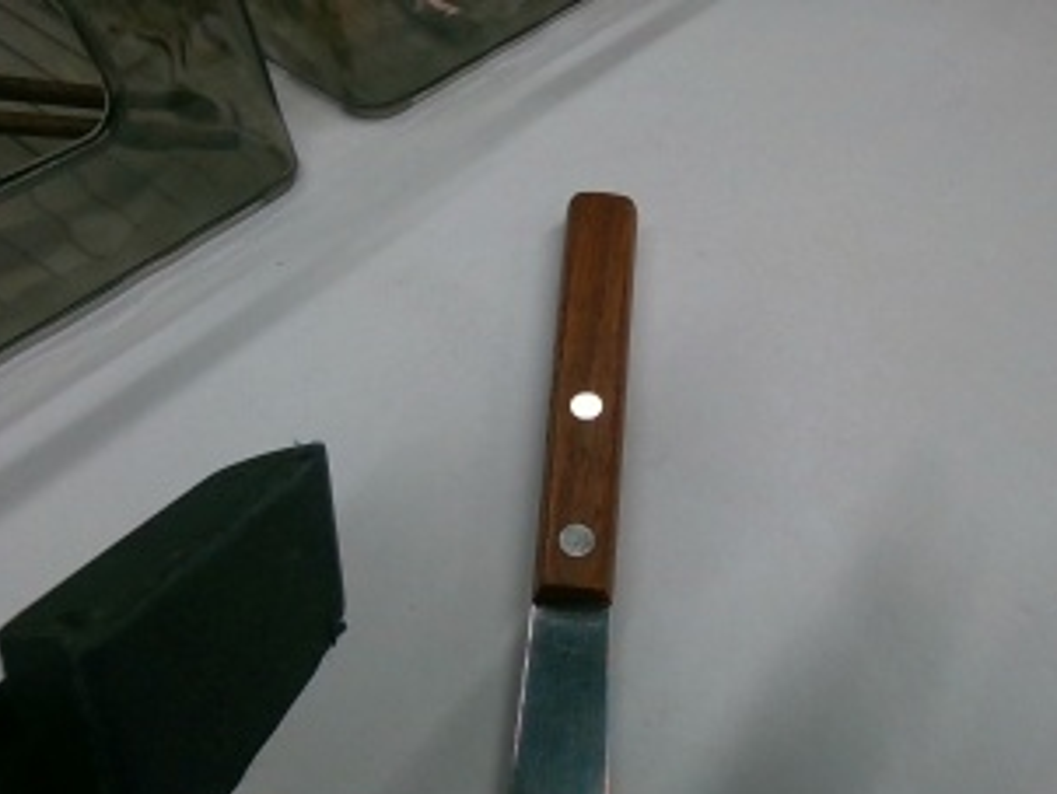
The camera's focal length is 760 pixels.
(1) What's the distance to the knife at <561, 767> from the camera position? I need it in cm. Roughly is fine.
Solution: It's 11 cm away.
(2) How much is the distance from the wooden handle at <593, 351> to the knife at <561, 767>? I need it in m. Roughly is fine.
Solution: They're about 0.08 m apart.
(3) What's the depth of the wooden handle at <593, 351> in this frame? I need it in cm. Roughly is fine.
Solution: 15 cm from the camera.
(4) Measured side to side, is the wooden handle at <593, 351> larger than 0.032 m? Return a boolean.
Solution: False
